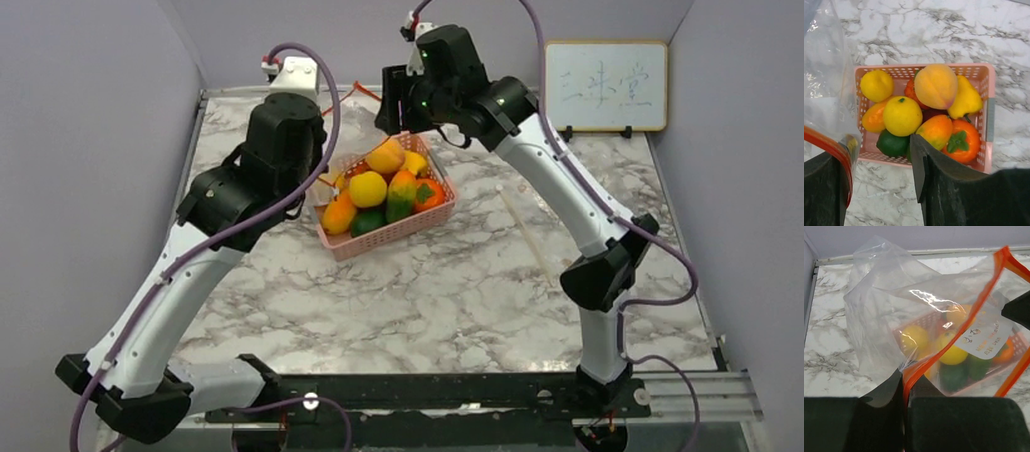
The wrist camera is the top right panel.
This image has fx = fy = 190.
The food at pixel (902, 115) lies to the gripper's right.
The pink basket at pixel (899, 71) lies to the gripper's right.
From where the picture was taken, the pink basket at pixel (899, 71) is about 418 mm away.
